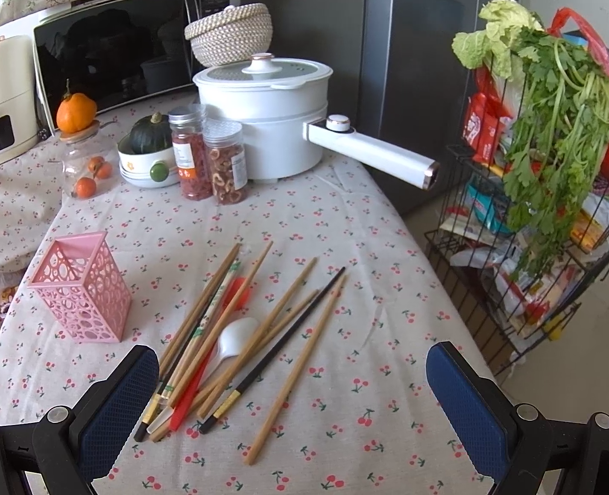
Less than 100cm from the camera: is that where the squash at (150, 135) is? Reply YES or NO. Answer: YES
Which has the lower depth value, the pink perforated holder at (83, 287) or the long handle at (369, 154)? Answer: The pink perforated holder
Which is at less depth: the black chopstick at (276, 351) or the white pot at (267, 121)? Answer: The black chopstick
i need the depth for pixel (197, 259)
Report lengths in centimetres. Answer: 40.1cm
Distance from the red utensil at (203, 368) to the pink perforated holder at (83, 287)? Report lengths in centimetres. Answer: 13.6cm
